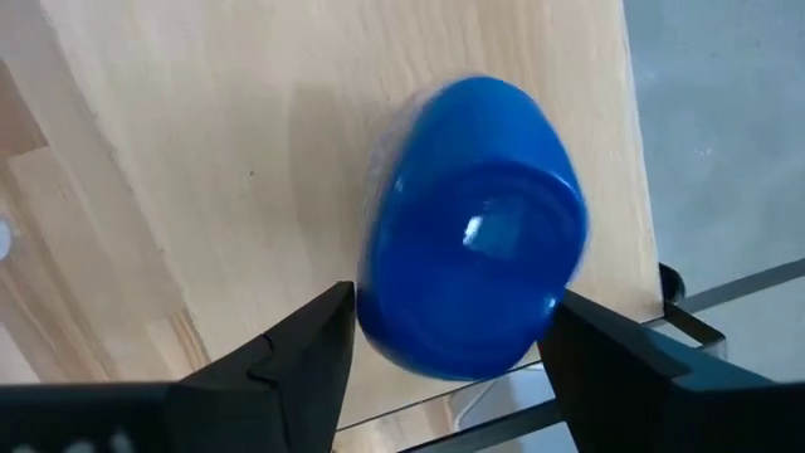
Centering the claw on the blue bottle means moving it 0 centimetres to the right and 3 centimetres up.
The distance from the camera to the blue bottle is 8 centimetres.
